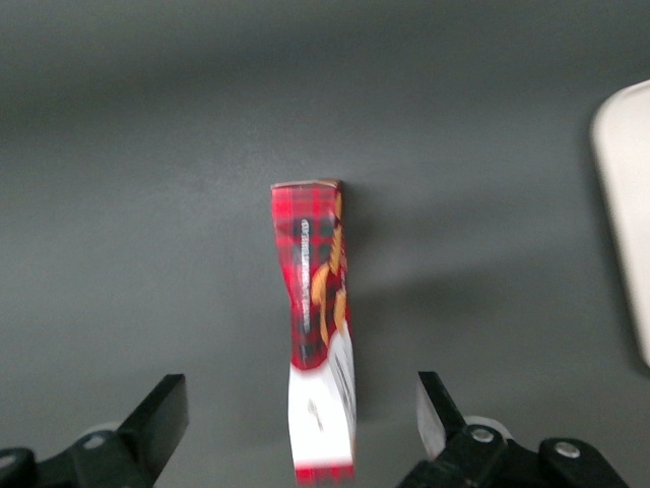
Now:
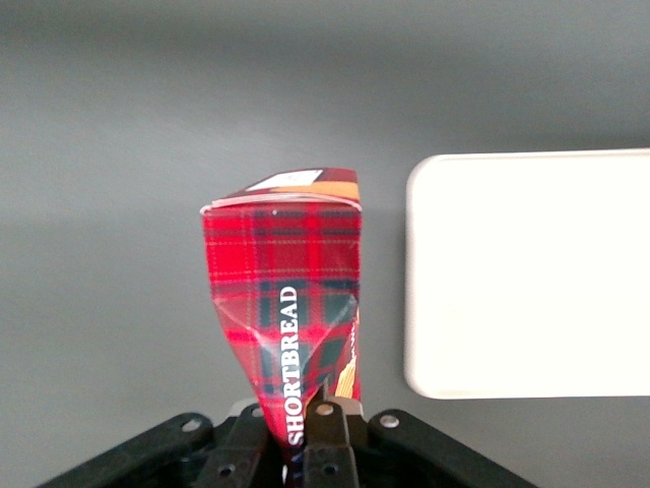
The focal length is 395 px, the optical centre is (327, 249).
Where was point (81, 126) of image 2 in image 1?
[189, 186]
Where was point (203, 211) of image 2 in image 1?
moved
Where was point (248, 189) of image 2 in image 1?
moved
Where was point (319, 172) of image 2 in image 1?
moved
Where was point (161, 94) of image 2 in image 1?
[270, 121]
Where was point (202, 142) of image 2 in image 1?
[331, 162]
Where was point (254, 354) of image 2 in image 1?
moved
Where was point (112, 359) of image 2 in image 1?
[286, 441]
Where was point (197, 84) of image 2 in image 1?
[308, 98]
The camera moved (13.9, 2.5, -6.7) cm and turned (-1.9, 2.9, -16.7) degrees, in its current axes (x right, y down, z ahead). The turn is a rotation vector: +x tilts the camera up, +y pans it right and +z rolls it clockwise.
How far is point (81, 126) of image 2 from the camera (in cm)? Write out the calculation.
Same point in image 1: (189, 186)
Lens distortion: small
With the camera's turn undone = (189, 186) rotated by (1.9, -2.9, 16.7) degrees = (192, 130)
Parallax in x = 192 − 81 = 111 px
Pixels from centre = 192 − 327 = -135 px
Depth = (focal length × move right − pixels from centre × move ahead) ÷ parallax = (395 × 13.9 − (-135) × (-6.7)) ÷ 111 = (5490.5 − 904.5) ÷ 111 = 4586 ÷ 111 = 41.3 cm
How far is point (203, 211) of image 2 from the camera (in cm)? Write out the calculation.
Same point in image 1: it moved, so can't triangulate
Estimated depth ≈ 10.7 cm
